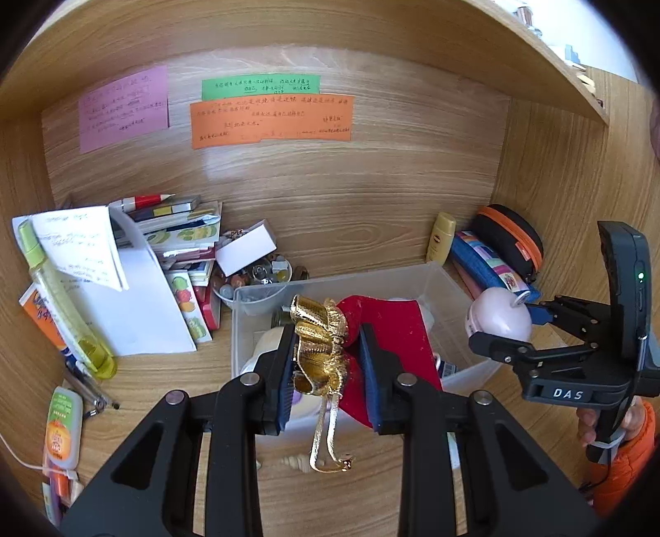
The white box at (258, 243) has a width of 32mm.
From the camera's viewpoint, the closer of the gold ribbon bow and the white box at (258, 243) is the gold ribbon bow.
